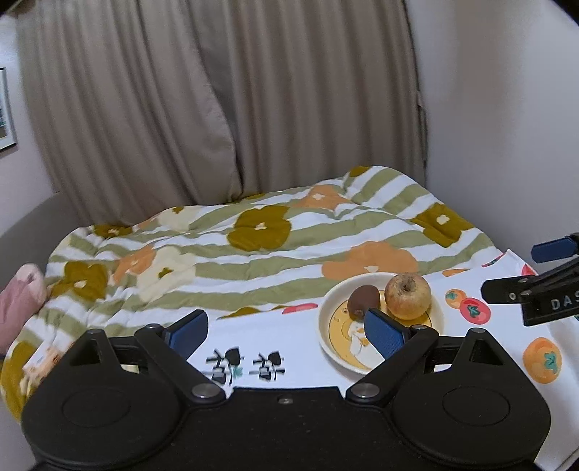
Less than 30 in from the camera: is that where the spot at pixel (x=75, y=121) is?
No.
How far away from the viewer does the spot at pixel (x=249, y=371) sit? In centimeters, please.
36.7 cm.
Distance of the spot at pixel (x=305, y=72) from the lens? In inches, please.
42.7 in.
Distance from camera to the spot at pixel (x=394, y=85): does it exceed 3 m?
No.
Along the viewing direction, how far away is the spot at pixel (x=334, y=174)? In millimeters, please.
1403 mm.
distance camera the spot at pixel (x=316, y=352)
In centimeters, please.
37.7 cm.
